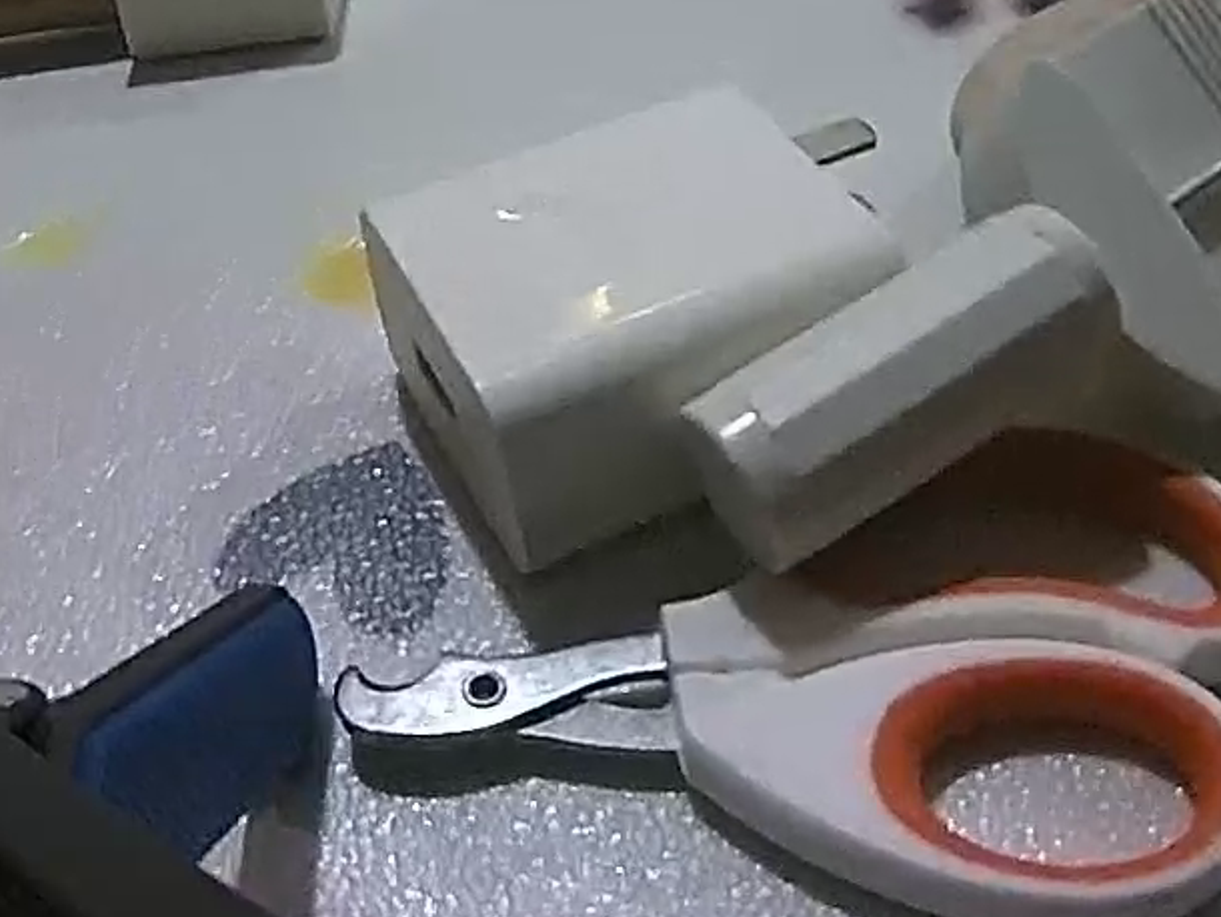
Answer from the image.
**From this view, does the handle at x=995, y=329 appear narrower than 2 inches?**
yes

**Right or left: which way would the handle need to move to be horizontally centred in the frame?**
left

